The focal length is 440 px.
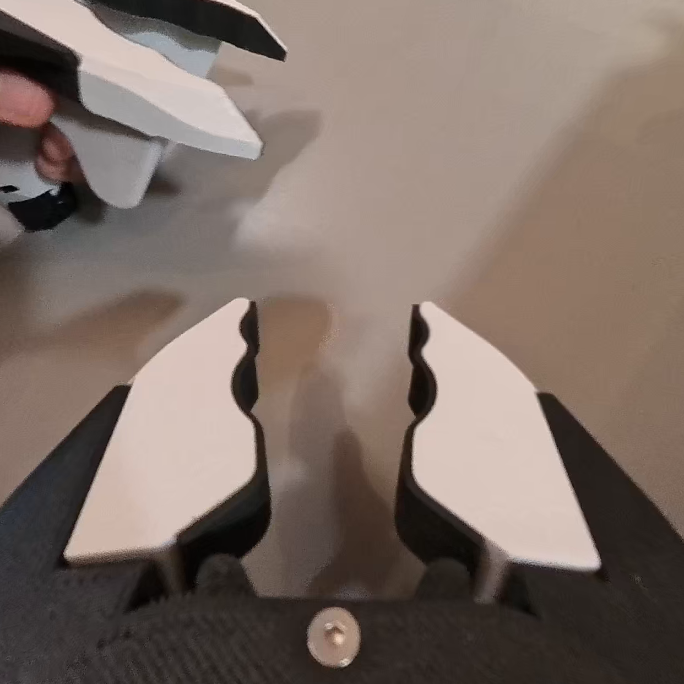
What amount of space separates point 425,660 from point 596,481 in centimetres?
4.4

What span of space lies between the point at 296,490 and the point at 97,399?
10.1 cm

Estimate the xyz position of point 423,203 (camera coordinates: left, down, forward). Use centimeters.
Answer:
(-3.7, -6.4, 20.3)

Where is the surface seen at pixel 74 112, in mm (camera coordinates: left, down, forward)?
(92, -79, 149)

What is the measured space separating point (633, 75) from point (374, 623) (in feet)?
0.840

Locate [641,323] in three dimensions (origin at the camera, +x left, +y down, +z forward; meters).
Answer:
(-0.113, -0.007, 0.169)

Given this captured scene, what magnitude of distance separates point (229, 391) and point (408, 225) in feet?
0.449

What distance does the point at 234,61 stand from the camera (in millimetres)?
255

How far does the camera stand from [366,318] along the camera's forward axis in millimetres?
189

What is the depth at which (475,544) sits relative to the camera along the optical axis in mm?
66

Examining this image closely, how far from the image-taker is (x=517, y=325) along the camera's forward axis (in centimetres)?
17.7

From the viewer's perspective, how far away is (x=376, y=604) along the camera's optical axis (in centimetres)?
5.5

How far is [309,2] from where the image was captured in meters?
0.261

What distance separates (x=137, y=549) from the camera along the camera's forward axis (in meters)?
0.063

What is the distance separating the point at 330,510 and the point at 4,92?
0.180m

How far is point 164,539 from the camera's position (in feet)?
0.211

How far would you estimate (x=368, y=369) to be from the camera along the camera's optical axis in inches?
7.16
